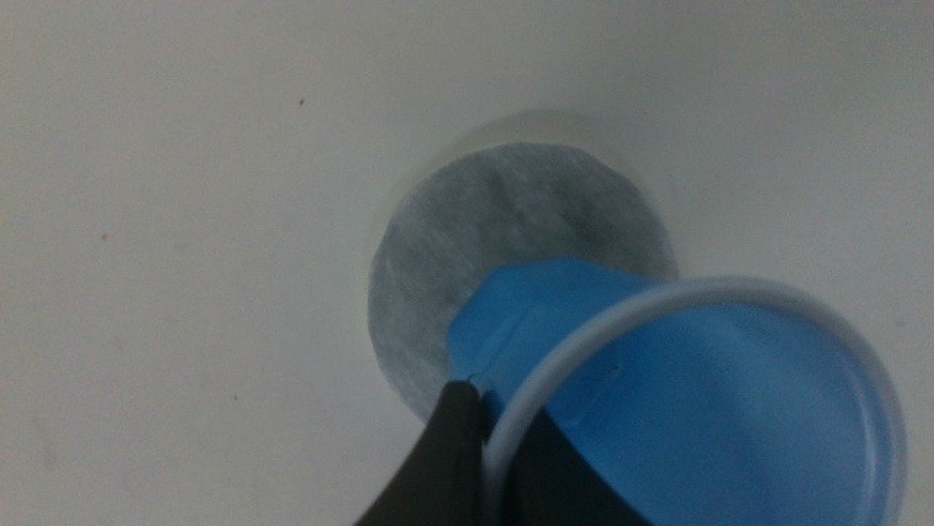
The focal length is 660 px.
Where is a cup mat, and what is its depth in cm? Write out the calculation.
Pixel: (502, 250)
Endpoints: (370, 329), (630, 182)
Size in the image = sqrt((630 - 370)^2 + (329 - 182)^2) = 299 px
Real size: about 8.8 cm
Depth = focal length * real size / size in the image = 660 * 8.8 / 299 = 19.4 cm
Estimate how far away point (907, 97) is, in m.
0.20
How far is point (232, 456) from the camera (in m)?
0.19
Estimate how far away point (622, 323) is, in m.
0.19
